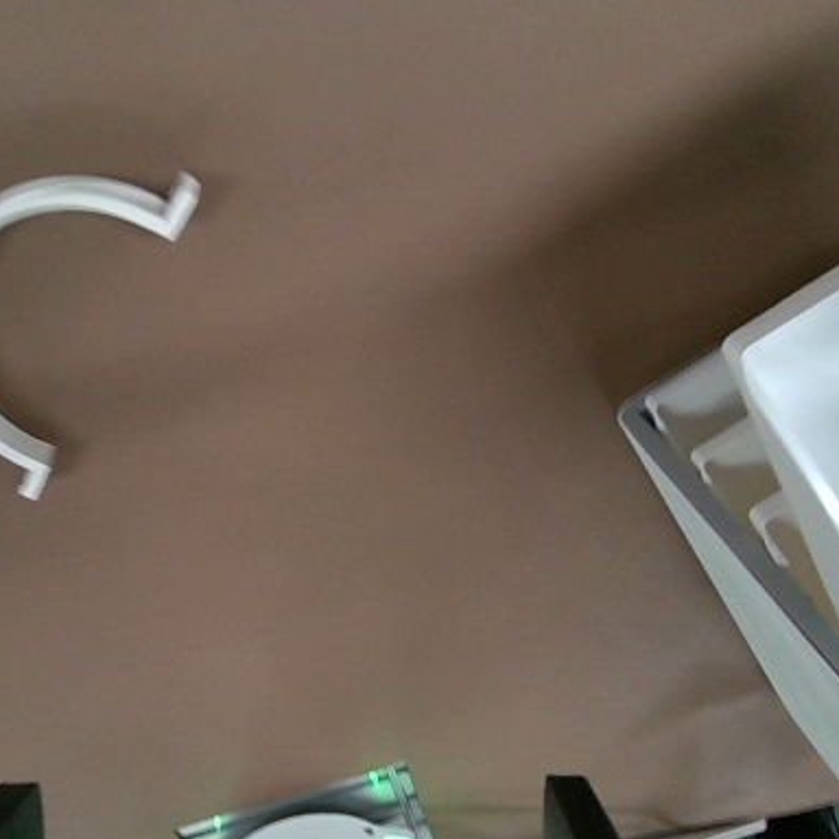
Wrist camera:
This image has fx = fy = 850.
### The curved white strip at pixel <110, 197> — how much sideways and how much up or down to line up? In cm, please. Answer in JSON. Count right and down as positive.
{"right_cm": -10.5, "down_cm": -17.3}

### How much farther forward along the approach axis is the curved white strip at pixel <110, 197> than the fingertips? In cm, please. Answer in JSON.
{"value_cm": 25.4}

